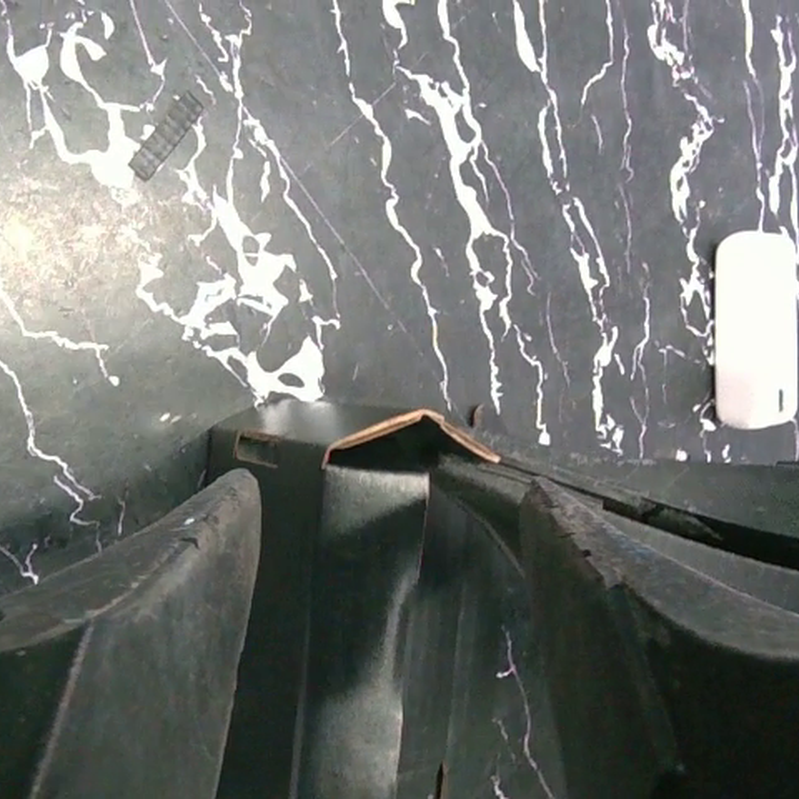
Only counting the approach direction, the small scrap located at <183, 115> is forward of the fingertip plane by 0.116m.
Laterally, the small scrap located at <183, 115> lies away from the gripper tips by 0.060m left.
